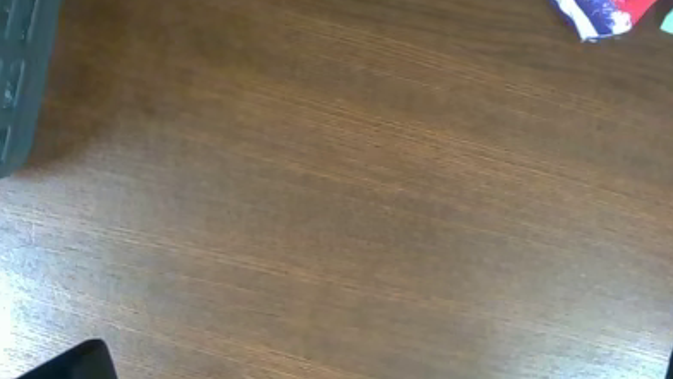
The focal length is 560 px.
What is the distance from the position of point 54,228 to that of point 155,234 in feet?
0.213

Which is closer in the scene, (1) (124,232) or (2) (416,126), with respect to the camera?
(2) (416,126)

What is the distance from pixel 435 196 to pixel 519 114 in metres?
0.075

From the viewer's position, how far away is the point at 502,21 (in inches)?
13.29

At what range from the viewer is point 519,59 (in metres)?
0.340

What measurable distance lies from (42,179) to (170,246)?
3.59 inches

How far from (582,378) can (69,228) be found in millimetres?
353

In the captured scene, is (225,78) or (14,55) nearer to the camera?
(14,55)

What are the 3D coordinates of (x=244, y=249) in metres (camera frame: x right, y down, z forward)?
(-0.058, 0.039, 0.371)

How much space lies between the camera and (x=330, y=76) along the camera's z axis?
0.351 metres

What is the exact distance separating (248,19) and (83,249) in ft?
0.598

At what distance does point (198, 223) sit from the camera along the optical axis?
37.1 cm

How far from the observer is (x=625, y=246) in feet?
1.153

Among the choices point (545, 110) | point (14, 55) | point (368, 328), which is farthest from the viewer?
point (368, 328)

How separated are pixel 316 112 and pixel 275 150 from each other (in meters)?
0.036

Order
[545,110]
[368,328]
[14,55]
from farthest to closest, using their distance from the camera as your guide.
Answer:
[368,328]
[545,110]
[14,55]

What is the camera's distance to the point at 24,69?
0.333m

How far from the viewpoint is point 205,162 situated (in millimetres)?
365

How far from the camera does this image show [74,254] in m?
0.380

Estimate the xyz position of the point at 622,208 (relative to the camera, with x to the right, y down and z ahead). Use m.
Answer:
(0.188, 0.013, 0.348)

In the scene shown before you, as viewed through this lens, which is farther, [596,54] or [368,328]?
[368,328]

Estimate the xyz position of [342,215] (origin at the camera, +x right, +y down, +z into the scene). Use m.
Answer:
(0.005, 0.016, 0.363)

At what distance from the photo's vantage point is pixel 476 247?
14.15 inches
